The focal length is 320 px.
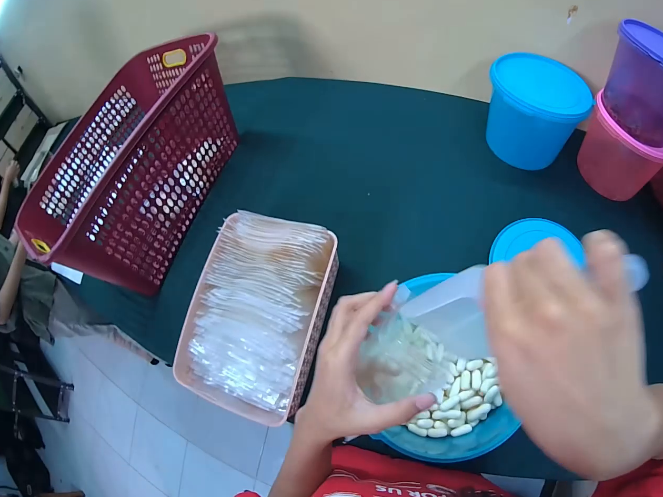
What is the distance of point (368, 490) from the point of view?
21.4 centimetres

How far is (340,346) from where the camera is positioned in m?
0.220

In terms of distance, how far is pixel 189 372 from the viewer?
19.79 inches

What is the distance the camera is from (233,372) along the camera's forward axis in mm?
482

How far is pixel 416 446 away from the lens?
0.349 meters

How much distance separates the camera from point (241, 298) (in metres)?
0.499

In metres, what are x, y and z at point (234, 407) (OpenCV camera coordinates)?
(-0.161, 0.236, 0.440)

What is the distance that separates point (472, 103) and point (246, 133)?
571 millimetres

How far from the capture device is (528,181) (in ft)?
2.232

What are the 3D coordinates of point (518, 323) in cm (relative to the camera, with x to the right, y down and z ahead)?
(7.1, 2.9, 10.7)

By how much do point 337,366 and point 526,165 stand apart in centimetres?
59.9

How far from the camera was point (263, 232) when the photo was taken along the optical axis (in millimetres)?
525

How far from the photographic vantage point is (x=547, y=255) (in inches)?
4.52

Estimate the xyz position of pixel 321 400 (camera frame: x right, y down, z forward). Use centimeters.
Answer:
(-1.2, 11.3, 22.5)
